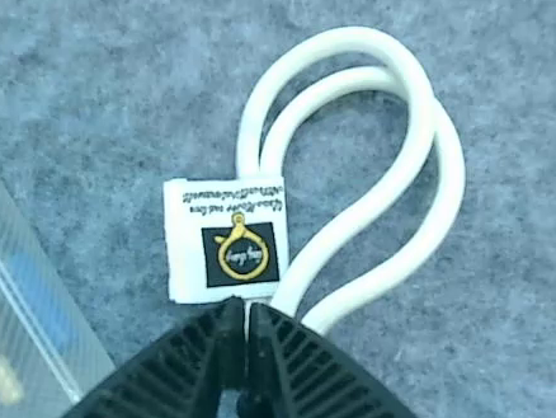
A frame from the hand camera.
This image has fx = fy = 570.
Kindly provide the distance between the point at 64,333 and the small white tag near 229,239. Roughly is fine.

around 2 inches

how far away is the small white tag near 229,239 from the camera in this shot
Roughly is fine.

around 5 inches

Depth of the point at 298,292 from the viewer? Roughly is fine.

around 5 inches

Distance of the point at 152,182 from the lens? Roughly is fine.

around 6 inches

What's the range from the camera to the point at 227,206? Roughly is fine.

around 5 inches

